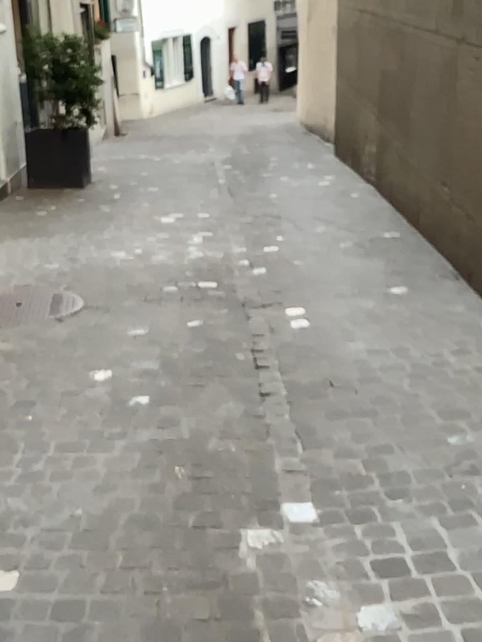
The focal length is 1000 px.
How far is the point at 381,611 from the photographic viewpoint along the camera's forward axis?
2.58 metres

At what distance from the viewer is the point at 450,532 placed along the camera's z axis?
2.92 m

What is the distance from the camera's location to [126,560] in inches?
111

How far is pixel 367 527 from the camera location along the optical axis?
2.97 metres

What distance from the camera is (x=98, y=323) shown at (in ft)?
16.2

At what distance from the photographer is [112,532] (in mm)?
2958

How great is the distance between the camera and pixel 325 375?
13.8 feet

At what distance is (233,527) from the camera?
2991 mm

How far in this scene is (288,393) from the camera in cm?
402
